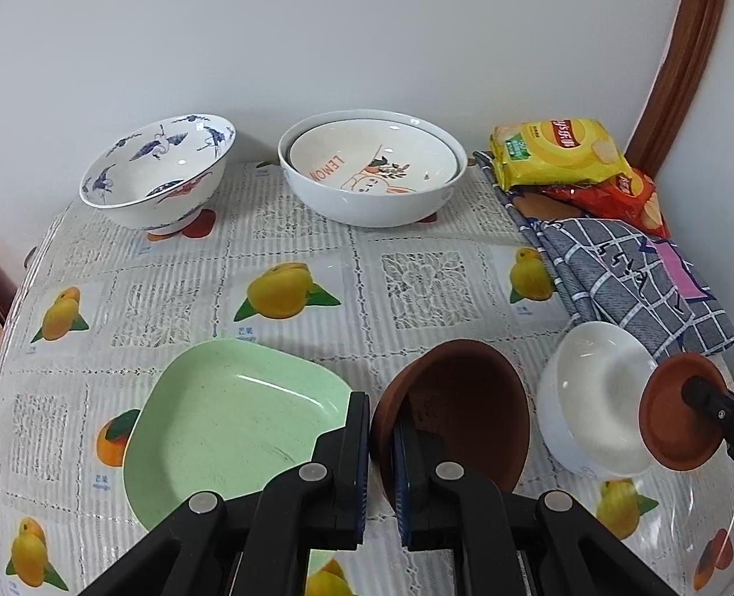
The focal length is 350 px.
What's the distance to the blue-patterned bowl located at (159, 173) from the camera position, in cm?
About 36.1 cm.
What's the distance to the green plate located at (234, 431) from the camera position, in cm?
About 20.9 cm.
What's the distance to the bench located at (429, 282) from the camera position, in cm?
About 31.3 cm.
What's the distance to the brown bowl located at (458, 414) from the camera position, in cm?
About 12.9 cm.
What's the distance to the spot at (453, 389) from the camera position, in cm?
About 13.0 cm.
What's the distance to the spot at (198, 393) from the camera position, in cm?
About 21.8 cm.
